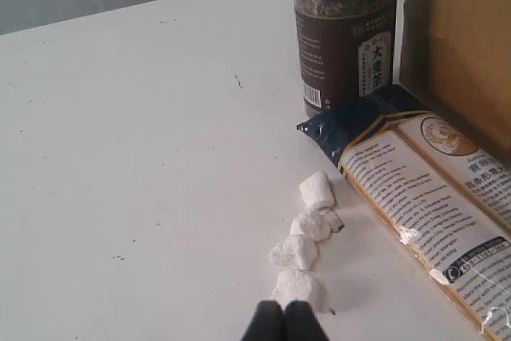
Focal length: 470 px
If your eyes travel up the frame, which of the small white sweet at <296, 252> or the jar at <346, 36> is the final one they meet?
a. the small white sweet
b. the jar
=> b
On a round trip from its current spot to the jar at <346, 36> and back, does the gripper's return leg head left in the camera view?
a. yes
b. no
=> a
